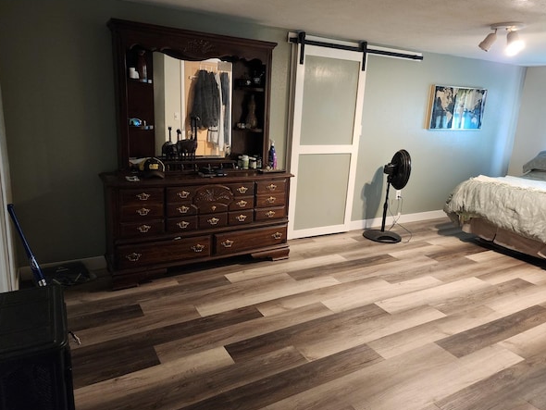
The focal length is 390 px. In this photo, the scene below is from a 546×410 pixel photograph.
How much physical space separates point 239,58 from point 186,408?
2.82m

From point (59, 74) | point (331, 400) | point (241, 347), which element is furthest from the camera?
point (59, 74)

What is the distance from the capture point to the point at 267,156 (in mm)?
3823

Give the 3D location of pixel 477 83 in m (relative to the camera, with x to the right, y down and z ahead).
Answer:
(2.79, -1.65, 5.22)

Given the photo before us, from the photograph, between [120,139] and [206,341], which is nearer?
[206,341]

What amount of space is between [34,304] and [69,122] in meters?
1.88

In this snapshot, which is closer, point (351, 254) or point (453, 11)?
point (453, 11)

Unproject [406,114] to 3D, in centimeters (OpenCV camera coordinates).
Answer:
(166, -113, 478)

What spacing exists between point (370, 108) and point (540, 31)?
1.73 metres

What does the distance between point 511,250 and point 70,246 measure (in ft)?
14.8

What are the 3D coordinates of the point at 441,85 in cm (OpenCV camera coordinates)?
(215, -152, 490)

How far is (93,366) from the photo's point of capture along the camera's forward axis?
2.18 meters

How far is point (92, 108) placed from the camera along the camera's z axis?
3.10 meters

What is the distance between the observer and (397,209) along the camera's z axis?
200 inches

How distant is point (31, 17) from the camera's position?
9.08ft

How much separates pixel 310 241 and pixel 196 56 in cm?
227

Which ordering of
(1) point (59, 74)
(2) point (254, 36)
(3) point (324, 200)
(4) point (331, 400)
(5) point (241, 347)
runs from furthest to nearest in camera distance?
(3) point (324, 200) → (2) point (254, 36) → (1) point (59, 74) → (5) point (241, 347) → (4) point (331, 400)

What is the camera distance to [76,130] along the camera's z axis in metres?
3.08

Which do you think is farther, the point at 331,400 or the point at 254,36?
the point at 254,36

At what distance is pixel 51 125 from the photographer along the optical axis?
2.99m

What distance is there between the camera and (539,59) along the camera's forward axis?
4.85m

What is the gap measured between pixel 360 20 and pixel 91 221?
9.29 feet

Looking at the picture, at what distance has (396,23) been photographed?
10.7 feet
